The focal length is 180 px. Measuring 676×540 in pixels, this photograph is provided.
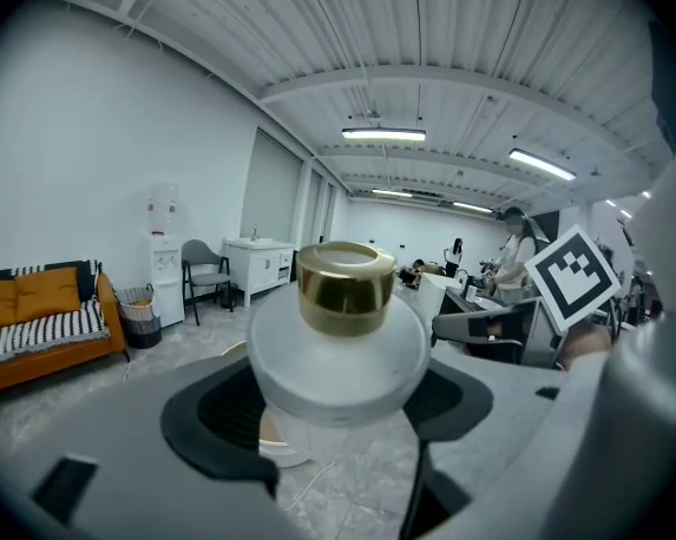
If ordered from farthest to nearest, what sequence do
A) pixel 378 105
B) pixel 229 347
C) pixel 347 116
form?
pixel 347 116 → pixel 378 105 → pixel 229 347

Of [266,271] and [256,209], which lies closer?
[266,271]

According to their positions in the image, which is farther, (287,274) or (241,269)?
(287,274)

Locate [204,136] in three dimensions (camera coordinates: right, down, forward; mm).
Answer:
(-1441, -1441, 1344)

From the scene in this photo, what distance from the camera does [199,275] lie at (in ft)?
5.25

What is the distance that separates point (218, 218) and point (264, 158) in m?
1.40

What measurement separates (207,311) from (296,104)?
3.04 m

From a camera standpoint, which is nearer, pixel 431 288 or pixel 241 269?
pixel 241 269

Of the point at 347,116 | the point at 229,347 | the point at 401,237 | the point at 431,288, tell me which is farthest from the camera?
the point at 401,237

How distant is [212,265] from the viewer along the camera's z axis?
1.92m

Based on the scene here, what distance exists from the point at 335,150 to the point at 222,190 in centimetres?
255.0

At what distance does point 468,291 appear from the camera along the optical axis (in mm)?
1124

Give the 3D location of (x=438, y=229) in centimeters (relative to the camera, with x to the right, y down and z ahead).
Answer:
(323.9, -129.0, 523.0)

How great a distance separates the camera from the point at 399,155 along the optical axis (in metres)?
2.93

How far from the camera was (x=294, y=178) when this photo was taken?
341.1 cm

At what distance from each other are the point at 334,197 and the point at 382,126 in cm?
305.6

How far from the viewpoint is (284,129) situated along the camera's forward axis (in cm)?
251.8

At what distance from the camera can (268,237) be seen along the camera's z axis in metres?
3.12

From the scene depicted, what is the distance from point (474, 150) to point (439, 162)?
0.68 m

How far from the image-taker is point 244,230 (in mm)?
2530

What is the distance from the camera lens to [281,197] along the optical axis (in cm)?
319.1

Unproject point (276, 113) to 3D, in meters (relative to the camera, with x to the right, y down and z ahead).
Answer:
(-0.884, -2.271, 1.973)

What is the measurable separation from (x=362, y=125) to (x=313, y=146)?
121.6 cm
